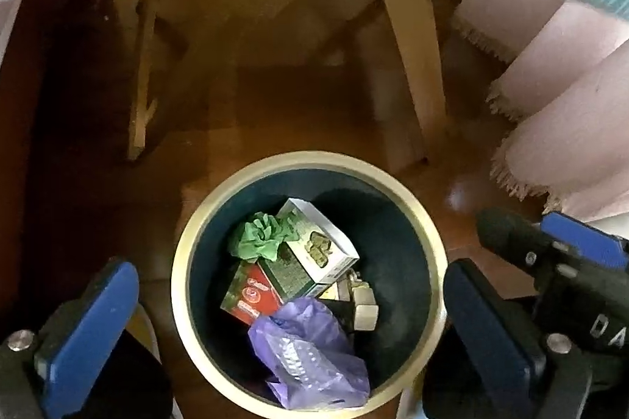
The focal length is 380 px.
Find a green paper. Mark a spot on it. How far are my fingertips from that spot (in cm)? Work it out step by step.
Where the fingertips would meet: at (285, 253), depth ≈ 13.1 cm
Green paper: at (262, 235), depth ≈ 37.8 cm
Ahead = object depth - fingertip depth = 37.8 - 13.1 = 24.7 cm
Right of the fingertips ≈ -2.4 cm
Down from the fingertips ≈ 4.7 cm
Total distance = √(ahead² + right² + down²) = √(24.7² + (-2.4)² + 4.7²) = 25.3 cm
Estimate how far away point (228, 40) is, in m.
0.672
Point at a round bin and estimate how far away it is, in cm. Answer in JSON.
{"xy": [394, 235], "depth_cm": 36.2}
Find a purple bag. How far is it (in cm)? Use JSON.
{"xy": [299, 343], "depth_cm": 26.8}
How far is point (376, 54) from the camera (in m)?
0.701
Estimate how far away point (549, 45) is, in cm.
44.3
